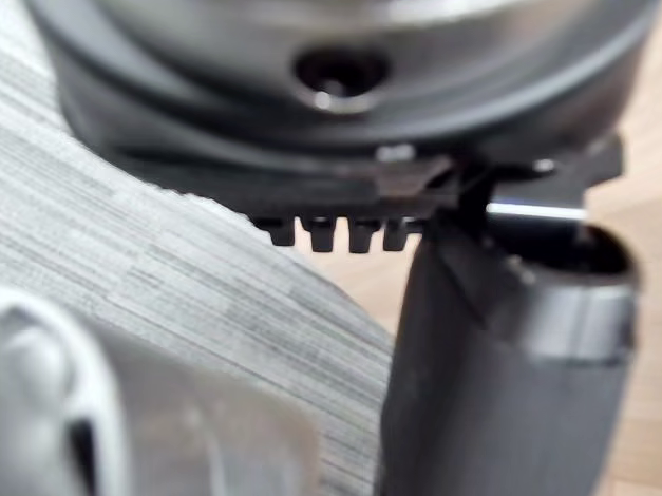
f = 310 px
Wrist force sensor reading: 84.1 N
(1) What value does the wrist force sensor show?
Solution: The wrist force sensor shows 84.1 N.
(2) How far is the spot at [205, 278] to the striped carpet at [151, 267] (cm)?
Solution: 8.2 centimeters
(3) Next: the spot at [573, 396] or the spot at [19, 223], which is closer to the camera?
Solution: the spot at [573, 396]
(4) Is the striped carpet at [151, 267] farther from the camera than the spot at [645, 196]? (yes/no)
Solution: yes
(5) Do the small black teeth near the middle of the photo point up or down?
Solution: The small black teeth point down.
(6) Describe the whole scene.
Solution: This is a blurry close-up of round black and metallic hardware at the top, with a dark, roughly cylindrical part at the lower right. A shiny silver object sits at the lower left. Behind them are a grey striped surface and a light brown, wood-like surface.
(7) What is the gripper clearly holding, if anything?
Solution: Nothing that can be clearly seen
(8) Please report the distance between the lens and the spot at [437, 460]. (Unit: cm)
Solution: 4.6 centimeters
